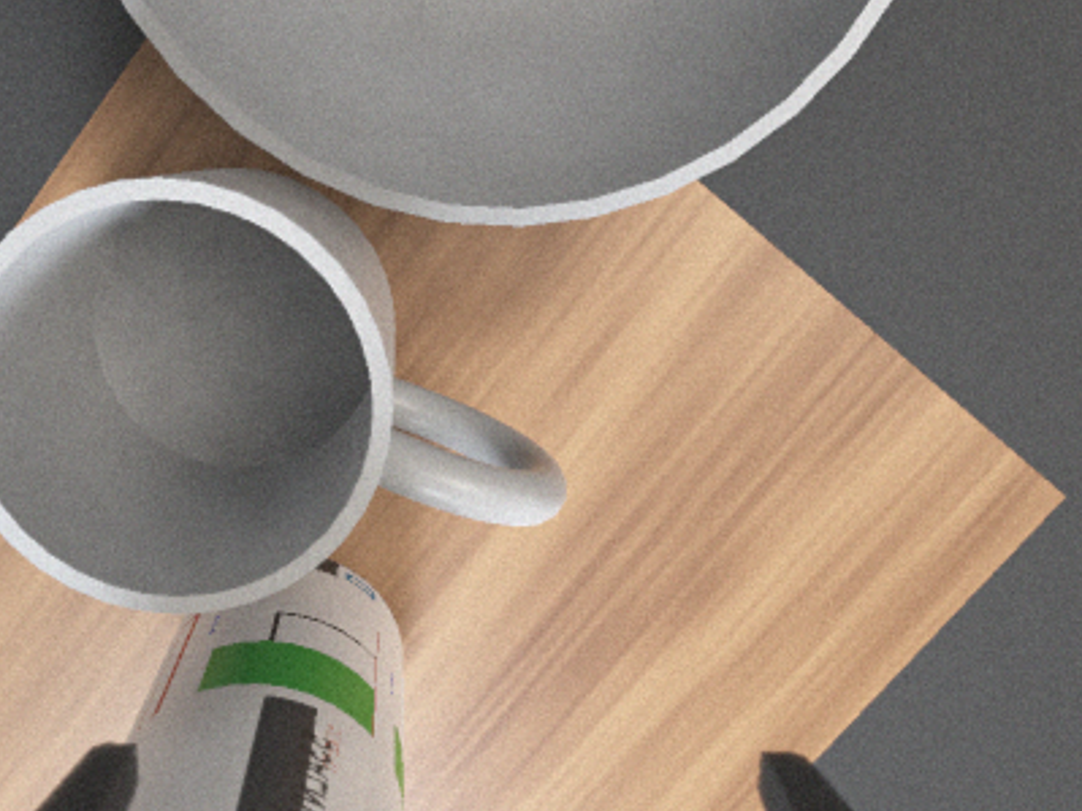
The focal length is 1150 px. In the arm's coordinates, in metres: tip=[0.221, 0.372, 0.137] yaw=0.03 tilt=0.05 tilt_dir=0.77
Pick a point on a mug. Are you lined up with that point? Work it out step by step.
Mug: at (204, 394)
Spot straight below the gripper: (427, 493)
Offset right in the picture ≈ -0.048 m
Offset up in the picture ≈ 0.001 m
Picture right, in the arm's axes = (cos(yaw), sin(yaw)) = (cos(0.03), sin(0.03)) = (1.000, 0.030)
Picture up, in the arm's axes = (-sin(yaw), cos(yaw)) = (-0.030, 1.000)
Move = offset right · picture right + offset up · picture up = -0.048 · (1.000, 0.030) + 0.001 · (-0.030, 1.000) = (-0.048, 0.000) m
Goal = tip + move = (0.221, 0.372) + (-0.048, 0.000) = (0.173, 0.372) m
Distance to move = √((-0.048)² + 0.000²) = 0.048 m
Lined up (within 0.02 m)? 0.048 ≥ 0.02, so no
